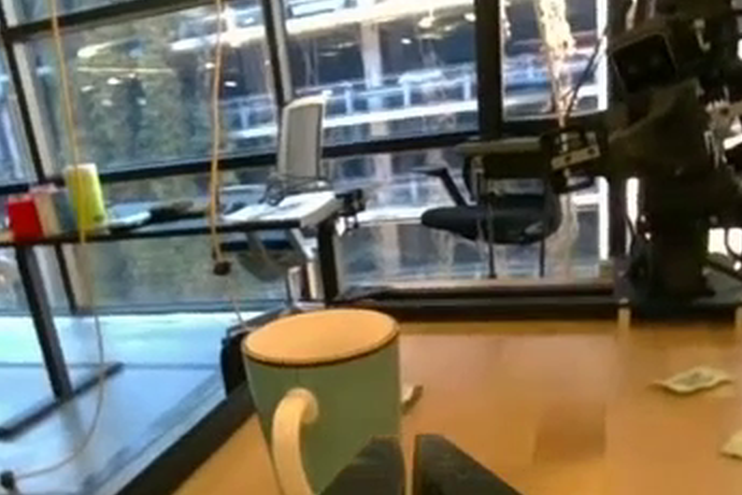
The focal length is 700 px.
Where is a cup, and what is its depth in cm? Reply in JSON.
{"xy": [321, 354], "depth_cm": 39.0}
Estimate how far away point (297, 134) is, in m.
2.99
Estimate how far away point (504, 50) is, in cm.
125.6
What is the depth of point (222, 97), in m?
3.58
